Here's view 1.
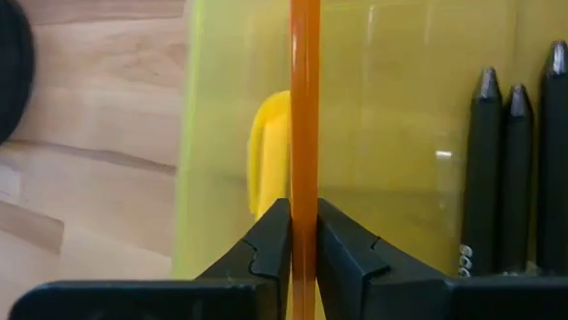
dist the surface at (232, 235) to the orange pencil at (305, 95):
99 mm
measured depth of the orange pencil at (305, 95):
79 mm
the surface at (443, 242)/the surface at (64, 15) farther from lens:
The surface at (64, 15)
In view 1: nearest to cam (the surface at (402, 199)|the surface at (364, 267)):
The surface at (364, 267)
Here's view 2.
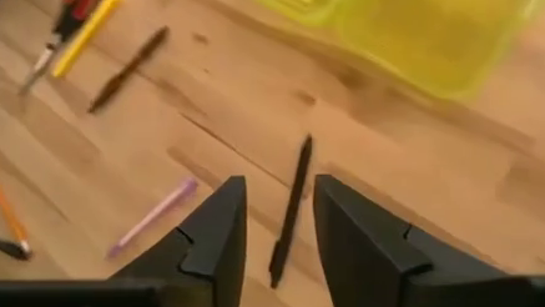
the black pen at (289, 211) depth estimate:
388 mm
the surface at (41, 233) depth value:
474 mm
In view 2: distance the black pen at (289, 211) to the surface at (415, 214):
110 mm
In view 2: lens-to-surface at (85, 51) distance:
498 mm
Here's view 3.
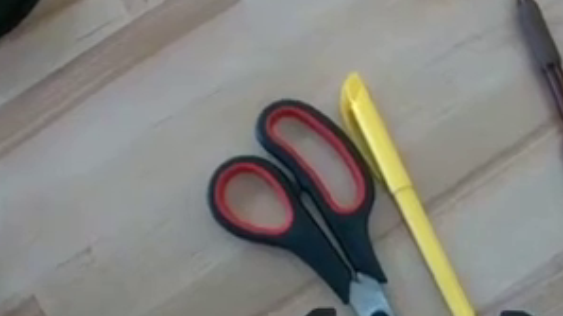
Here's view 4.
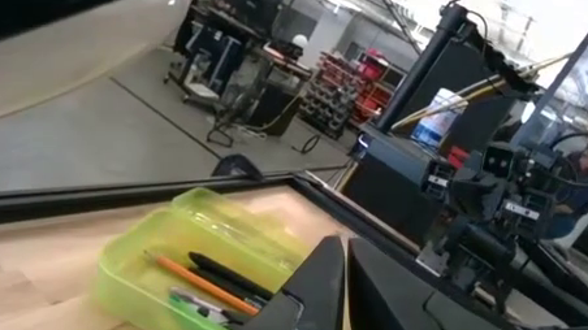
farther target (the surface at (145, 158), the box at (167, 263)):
The surface at (145, 158)
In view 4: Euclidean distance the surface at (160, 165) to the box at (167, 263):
1829 mm
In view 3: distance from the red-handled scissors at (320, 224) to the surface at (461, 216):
70 mm
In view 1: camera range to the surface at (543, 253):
104 mm
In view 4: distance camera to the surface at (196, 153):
2362 mm
